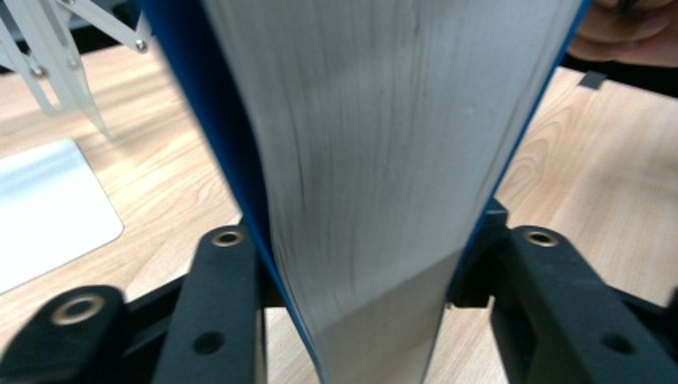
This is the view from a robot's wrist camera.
What's the camera's distance to pixel (8,229)? (Unit: millimeters) Format: JSON
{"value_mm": 219}
I'd like the distance from the camera to pixel (405,224). (Unit: millimeters) Format: JSON
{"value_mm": 62}
How far off is pixel (630,240) from whoever took this picture? (Unit: millimeters) Format: JSON
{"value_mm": 225}
